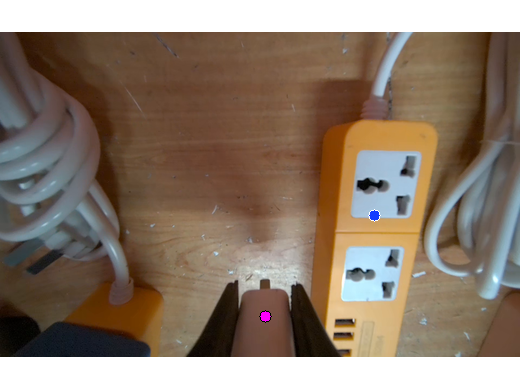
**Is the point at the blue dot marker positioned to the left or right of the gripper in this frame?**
Right.

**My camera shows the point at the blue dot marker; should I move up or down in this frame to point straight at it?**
Up.

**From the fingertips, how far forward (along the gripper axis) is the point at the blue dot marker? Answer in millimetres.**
22 millimeters.

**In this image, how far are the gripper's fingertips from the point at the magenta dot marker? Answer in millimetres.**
23 millimeters.

